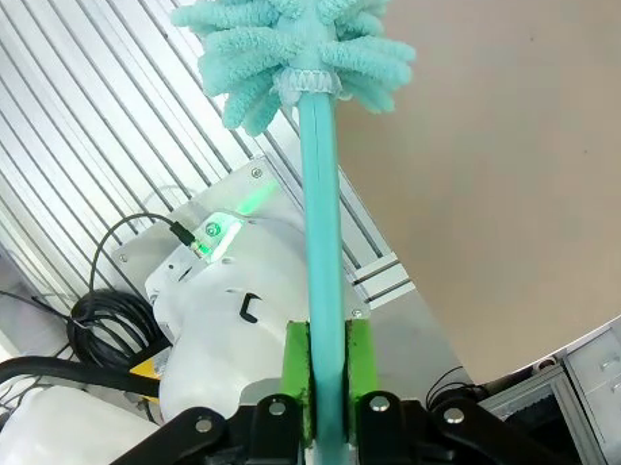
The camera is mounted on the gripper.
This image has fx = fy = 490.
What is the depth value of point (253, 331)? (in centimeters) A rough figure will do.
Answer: 39
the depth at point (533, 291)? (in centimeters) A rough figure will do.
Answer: 41
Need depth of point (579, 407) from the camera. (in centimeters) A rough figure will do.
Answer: 124
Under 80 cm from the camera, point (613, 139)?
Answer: yes
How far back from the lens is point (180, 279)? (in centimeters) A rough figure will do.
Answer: 53
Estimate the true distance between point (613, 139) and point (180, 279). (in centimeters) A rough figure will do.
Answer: 45
